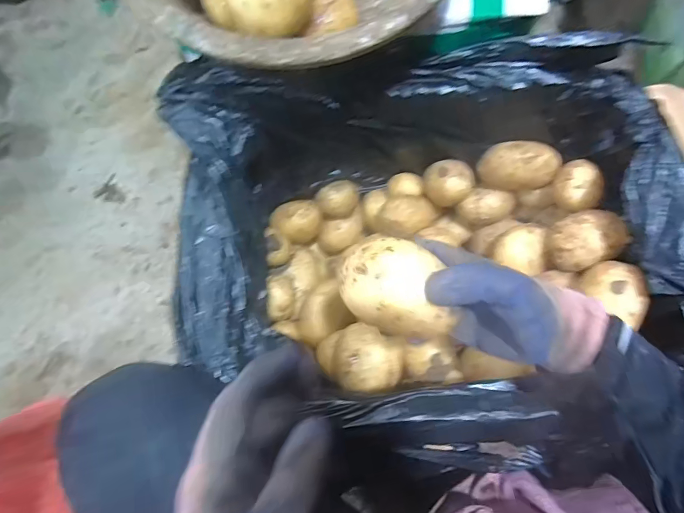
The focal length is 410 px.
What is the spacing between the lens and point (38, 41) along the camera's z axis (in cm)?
101.0

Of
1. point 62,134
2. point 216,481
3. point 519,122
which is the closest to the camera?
point 216,481

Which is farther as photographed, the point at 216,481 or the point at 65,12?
the point at 65,12

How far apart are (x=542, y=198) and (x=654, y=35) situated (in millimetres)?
617

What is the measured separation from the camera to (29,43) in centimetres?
101.2

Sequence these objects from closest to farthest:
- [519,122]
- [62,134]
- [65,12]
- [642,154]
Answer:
1. [642,154]
2. [519,122]
3. [62,134]
4. [65,12]

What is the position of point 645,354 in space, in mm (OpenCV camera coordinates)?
(208, 67, 260)

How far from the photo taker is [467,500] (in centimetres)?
44.8

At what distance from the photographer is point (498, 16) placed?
1.574 ft

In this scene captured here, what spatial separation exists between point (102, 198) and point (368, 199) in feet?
1.794

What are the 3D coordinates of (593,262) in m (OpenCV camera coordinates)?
(0.294, 0.007, 0.456)

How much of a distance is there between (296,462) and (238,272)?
0.226m

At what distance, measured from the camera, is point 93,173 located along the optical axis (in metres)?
0.878

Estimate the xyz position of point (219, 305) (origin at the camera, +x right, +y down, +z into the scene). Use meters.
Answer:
(-0.107, 0.045, 0.382)

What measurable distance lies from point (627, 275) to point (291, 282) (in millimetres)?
402

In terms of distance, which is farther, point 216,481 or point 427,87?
point 427,87

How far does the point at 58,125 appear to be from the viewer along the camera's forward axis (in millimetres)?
935

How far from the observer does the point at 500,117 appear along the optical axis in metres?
0.488

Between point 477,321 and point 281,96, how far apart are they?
1.041 ft

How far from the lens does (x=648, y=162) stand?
1.310 ft

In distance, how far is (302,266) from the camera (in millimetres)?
596

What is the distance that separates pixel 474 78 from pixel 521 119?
8.6cm

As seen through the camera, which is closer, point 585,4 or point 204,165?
point 204,165
